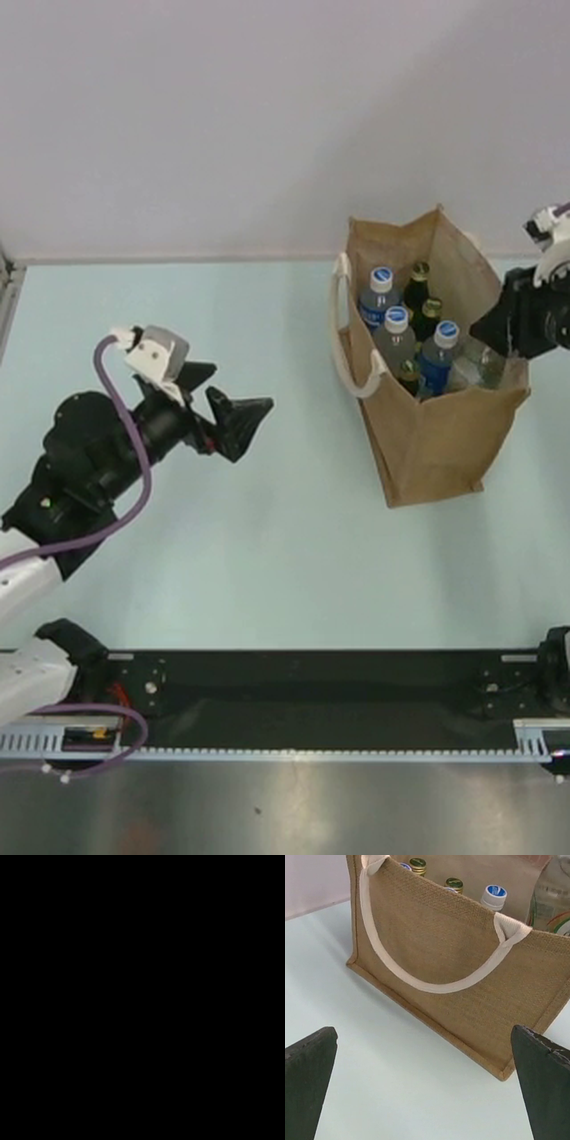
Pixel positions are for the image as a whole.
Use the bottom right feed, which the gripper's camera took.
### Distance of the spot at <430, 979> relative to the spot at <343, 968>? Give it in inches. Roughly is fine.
8

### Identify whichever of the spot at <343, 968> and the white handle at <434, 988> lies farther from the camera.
spot at <343, 968>

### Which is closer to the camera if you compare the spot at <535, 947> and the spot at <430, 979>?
spot at <535, 947>

